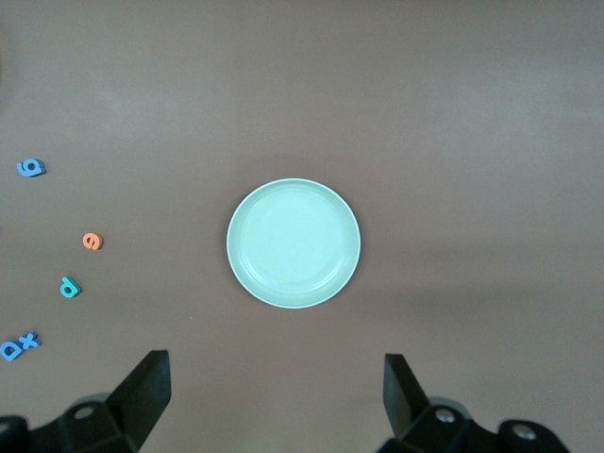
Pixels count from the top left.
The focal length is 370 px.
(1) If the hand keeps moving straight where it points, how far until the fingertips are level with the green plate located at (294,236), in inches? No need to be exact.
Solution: 16 inches along the approach axis.
